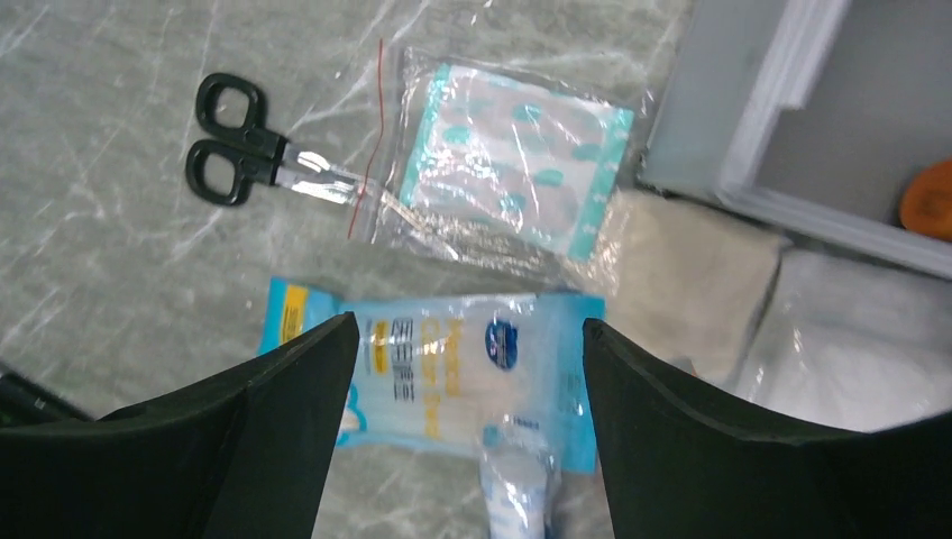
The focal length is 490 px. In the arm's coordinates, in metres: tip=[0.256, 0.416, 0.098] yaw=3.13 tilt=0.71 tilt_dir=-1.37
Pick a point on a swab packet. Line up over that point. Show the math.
Swab packet: at (470, 358)
Going straight down, the gripper lands at: (505, 275)
Error right in the image ≈ -0.014 m
Error up in the image ≈ -0.037 m
Image right, in the arm's axes = (cos(yaw), sin(yaw)) = (cos(3.13), sin(3.13)) = (-1.000, 0.012)
Image up, in the arm's axes = (-sin(yaw), cos(yaw)) = (-0.012, -1.000)
Move = error right × image right + error up × image up = -0.014 × (-1.000, 0.012) + (-0.037) × (-0.012, -1.000) = (0.014, 0.037) m
New position = tip + move = (0.256, 0.416) + (0.014, 0.037) = (0.270, 0.453) m
Distance to move = √(0.014² + 0.037²) = 0.040 m
Already lined up (within 0.02 m)? 0.040 ≥ 0.02, so no
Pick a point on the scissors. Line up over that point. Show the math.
Scissors: at (259, 151)
Going straight down, the gripper lands at: (505, 275)
Error right in the image ≈ -0.119 m
Error up in the image ≈ 0.059 m
Image right, in the arm's axes = (cos(yaw), sin(yaw)) = (cos(3.13), sin(3.13)) = (-1.000, 0.012)
Image up, in the arm's axes = (-sin(yaw), cos(yaw)) = (-0.012, -1.000)
Move = error right × image right + error up × image up = -0.119 × (-1.000, 0.012) + 0.059 × (-0.012, -1.000) = (0.118, -0.060) m
New position = tip + move = (0.256, 0.416) + (0.118, -0.060) = (0.374, 0.356) m
Distance to move = √(0.118² + (-0.060)²) = 0.132 m
Already lined up (within 0.02 m)? 0.132 ≥ 0.02, so no
